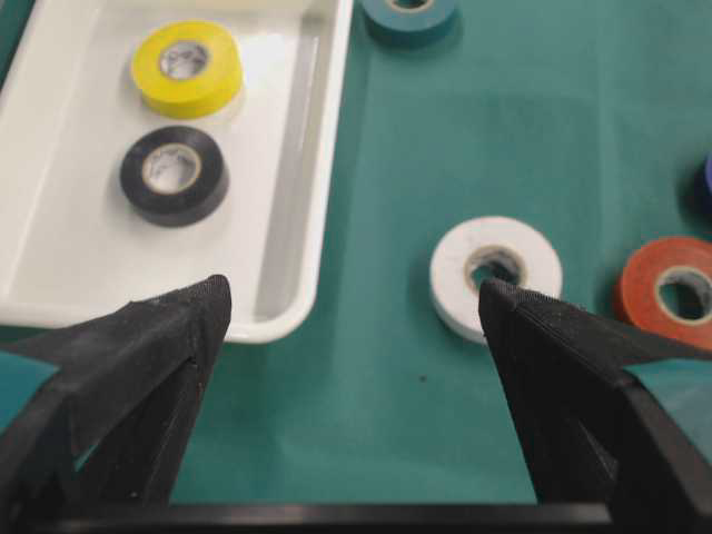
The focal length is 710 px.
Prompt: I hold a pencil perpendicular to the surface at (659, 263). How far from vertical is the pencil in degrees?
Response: ~1°

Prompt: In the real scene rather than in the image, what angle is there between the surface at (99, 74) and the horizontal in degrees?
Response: ~0°

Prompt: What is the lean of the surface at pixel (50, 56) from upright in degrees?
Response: ~20°

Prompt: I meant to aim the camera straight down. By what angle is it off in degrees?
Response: ~24°

